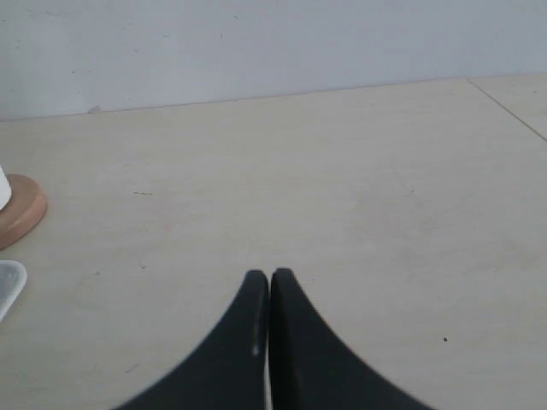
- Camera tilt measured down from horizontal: 37°
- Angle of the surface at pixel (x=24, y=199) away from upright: 86°
